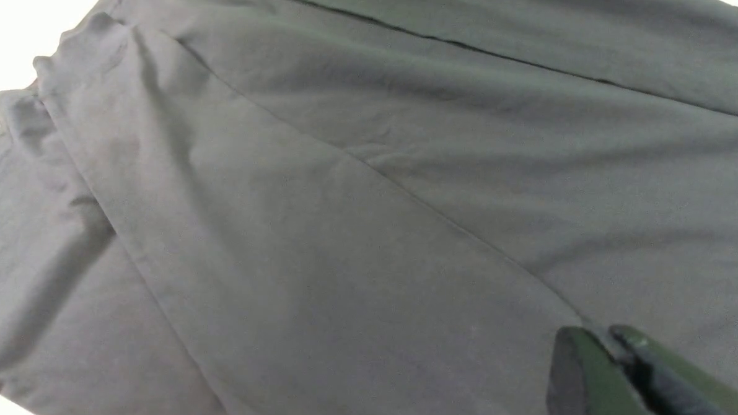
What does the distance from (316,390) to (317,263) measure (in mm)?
82

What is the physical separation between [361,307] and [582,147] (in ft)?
0.598

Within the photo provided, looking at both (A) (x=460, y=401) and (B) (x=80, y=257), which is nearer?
(A) (x=460, y=401)

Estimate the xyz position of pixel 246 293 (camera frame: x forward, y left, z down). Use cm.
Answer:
(37.5, 8.1, 5.7)

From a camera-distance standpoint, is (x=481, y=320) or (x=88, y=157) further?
(x=88, y=157)

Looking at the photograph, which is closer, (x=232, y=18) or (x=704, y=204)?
(x=704, y=204)

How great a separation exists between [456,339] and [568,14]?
261mm

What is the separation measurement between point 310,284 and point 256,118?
0.144 meters

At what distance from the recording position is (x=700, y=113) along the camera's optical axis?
0.368 m

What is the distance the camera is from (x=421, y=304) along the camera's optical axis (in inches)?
13.78

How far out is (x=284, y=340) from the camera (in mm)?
356

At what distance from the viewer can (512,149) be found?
15.14 inches

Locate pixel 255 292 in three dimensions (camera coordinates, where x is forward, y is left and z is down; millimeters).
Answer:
(374, 75, 57)

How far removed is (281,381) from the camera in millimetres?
346

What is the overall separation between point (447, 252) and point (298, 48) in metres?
0.208

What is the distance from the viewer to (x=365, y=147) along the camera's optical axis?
407mm

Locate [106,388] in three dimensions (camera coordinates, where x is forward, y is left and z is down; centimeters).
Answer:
(36.6, 16.9, 11.6)

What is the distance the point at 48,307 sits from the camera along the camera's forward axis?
1.314 ft

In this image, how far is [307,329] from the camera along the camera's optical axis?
35.7 centimetres

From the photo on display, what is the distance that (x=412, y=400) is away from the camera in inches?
12.86

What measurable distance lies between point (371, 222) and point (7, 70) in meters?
0.370
